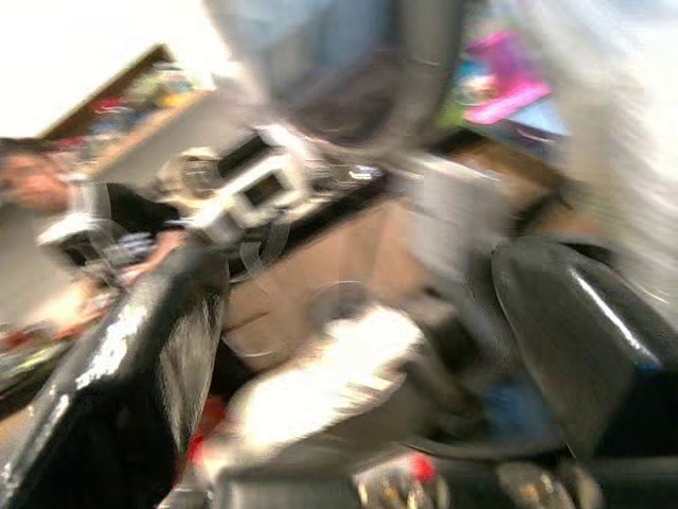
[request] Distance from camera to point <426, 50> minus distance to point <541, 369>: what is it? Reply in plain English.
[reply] Point <426, 50> sits deeper in the scene than point <541, 369>, by 237 mm.
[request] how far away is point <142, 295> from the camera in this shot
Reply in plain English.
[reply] The depth at point <142, 295> is 70 mm.
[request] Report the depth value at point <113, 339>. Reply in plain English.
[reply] The estimated depth of point <113, 339> from the camera is 60 mm.
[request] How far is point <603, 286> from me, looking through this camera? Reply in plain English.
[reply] The range from the camera to point <603, 286> is 70 mm.
